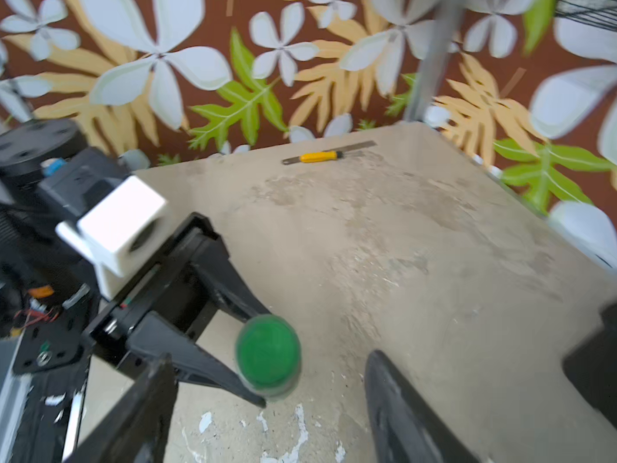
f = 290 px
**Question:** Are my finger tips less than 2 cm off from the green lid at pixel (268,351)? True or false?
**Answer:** false

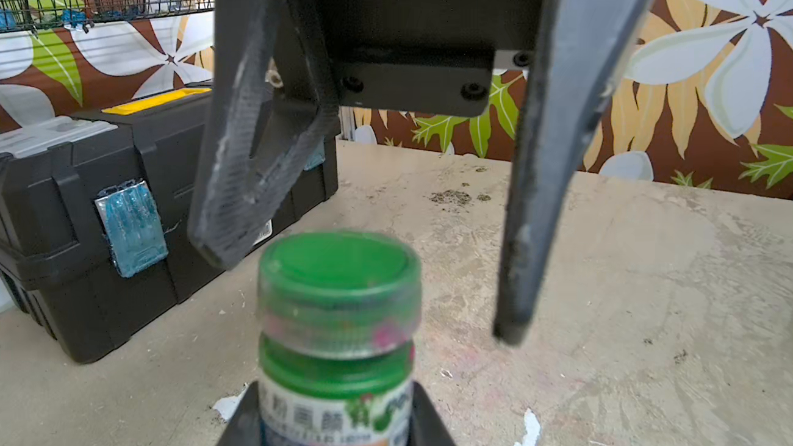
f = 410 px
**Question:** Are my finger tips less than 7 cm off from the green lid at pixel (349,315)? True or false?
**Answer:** true

